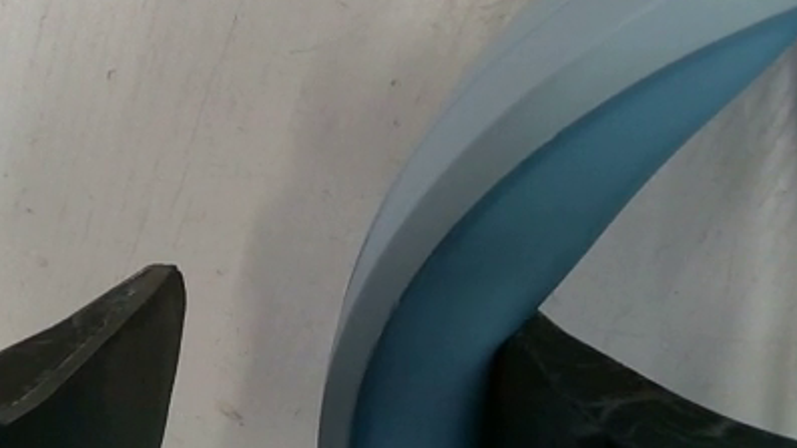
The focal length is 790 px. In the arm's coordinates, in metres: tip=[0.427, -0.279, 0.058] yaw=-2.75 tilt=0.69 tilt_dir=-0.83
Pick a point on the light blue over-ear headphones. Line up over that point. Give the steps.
Light blue over-ear headphones: at (563, 111)
Spot straight below the gripper: (368, 234)
Error right in the image ~ 0.044 m
Error up in the image ~ 0.042 m
Image right, in the arm's axes = (cos(yaw), sin(yaw)) = (cos(-2.75), sin(-2.75)) = (-0.924, -0.382)
Image up, in the arm's axes = (-sin(yaw), cos(yaw)) = (0.382, -0.924)
Move = error right * image right + error up * image up = 0.044 * (-0.924, -0.382) + 0.042 * (0.382, -0.924) = (-0.025, -0.056) m
New position = tip + move = (0.427, -0.279) + (-0.025, -0.056) = (0.402, -0.335) m
Length of the move = sqrt((-0.025)**2 + (-0.056)**2) = 0.061 m
Lined up before the move (within 0.02 m)? 0.061 >= 0.02, so no
